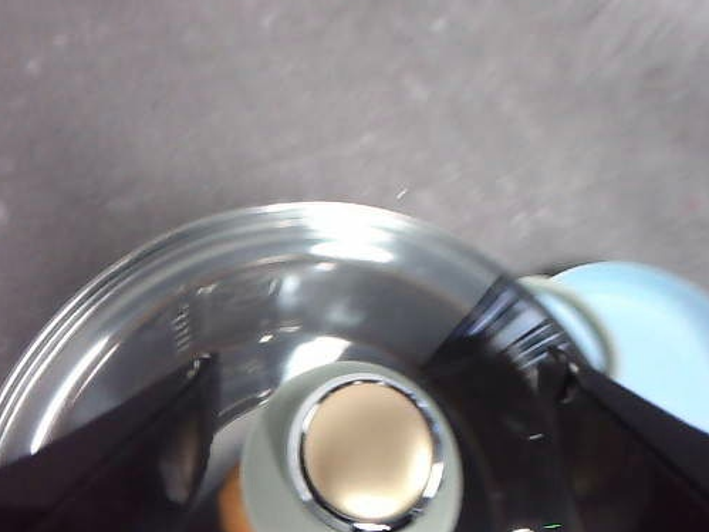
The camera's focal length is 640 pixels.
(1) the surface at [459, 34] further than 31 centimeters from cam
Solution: yep
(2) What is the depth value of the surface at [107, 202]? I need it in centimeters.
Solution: The camera is 42.9 centimeters from the surface at [107, 202].
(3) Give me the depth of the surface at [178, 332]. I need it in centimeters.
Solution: Somewhere near 29.0 centimeters.
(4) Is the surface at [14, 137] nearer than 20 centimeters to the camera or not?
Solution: nope
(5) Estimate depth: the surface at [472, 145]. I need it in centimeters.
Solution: I'd say 51.1 centimeters.
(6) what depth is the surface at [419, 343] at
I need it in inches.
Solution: 13.1 inches or so.
